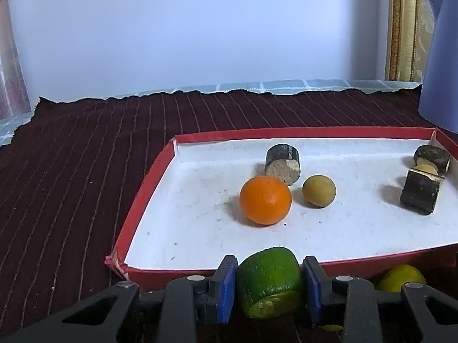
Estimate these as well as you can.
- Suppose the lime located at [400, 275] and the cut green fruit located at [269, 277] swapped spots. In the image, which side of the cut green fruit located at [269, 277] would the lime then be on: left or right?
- Left
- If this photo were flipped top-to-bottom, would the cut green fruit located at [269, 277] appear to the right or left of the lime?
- Left
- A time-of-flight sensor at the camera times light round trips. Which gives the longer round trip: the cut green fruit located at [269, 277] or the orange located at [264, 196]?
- The orange
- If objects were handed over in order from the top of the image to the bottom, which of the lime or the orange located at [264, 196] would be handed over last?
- The lime
